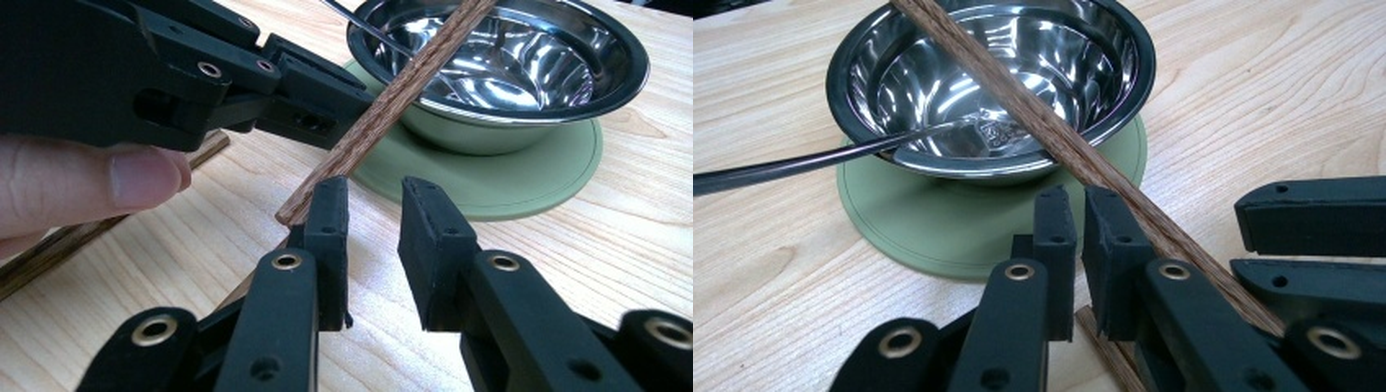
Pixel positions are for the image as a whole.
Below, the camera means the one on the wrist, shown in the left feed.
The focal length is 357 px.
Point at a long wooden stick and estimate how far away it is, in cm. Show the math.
Position in the image: (393, 92)
Endpoints: (374, 100), (398, 120)
Size in pixels = sqrt((398 - 374)^2 + (120 - 100)^2) = 31 px
True size: about 1.1 cm
Distance = focal length * true size / size in pixels = 357 * 1.1 / 31 = 12.7 cm
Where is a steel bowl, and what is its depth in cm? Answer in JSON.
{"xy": [525, 56], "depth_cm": 20.5}
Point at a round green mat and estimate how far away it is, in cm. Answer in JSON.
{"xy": [509, 181], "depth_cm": 17.4}
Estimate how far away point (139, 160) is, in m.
0.088
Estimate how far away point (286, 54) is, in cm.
10.9
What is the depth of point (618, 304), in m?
0.139
